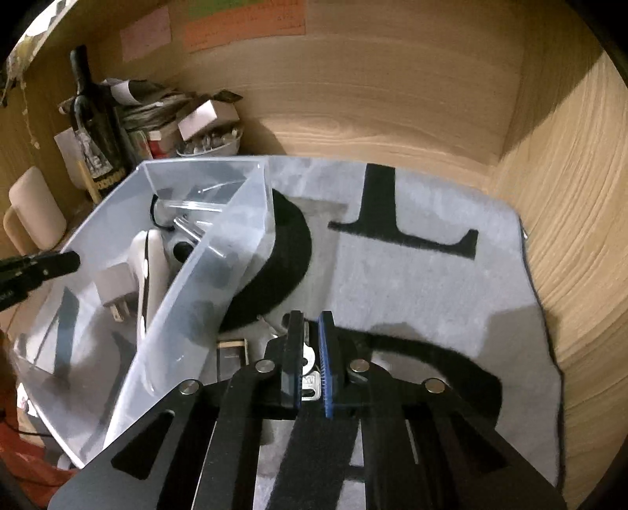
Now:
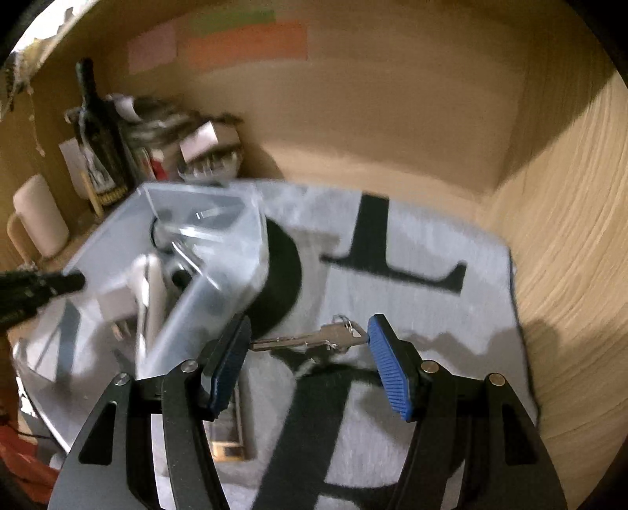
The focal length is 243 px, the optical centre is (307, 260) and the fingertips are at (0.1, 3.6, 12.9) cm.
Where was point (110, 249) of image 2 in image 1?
[107, 228]
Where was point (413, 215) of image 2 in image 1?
[421, 183]
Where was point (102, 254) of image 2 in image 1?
[99, 234]
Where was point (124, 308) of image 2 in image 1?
[124, 288]
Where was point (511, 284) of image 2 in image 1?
[523, 250]
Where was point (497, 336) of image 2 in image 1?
[513, 301]
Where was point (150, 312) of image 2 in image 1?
[150, 289]
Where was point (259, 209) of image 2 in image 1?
[264, 178]
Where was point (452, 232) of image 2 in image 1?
[462, 199]
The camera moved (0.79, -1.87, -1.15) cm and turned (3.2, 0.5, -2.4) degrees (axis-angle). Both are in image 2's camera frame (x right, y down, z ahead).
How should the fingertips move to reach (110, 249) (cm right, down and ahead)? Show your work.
Match in image 1: (107, 228)
Lens distortion: too large to triangulate
Depth ~ 20.1 cm
Right of the camera ~ -21.6 cm
Down from the camera ~ -1.2 cm
Offset = (right, down, depth) - fingertips = (-21.6, -1.2, 20.1) - (0.1, 3.6, 12.9) = (-21.7, -4.8, 7.2) cm
Between the fingers? no
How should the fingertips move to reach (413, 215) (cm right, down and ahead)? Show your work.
Match in image 1: (421, 183)
Lens distortion: too large to triangulate
Depth ~ 30.3 cm
Right of the camera ~ 14.4 cm
Down from the camera ~ -6.1 cm
Offset = (right, down, depth) - fingertips = (14.4, -6.1, 30.3) - (0.1, 3.6, 12.9) = (14.3, -9.7, 17.4) cm
Between the fingers? no
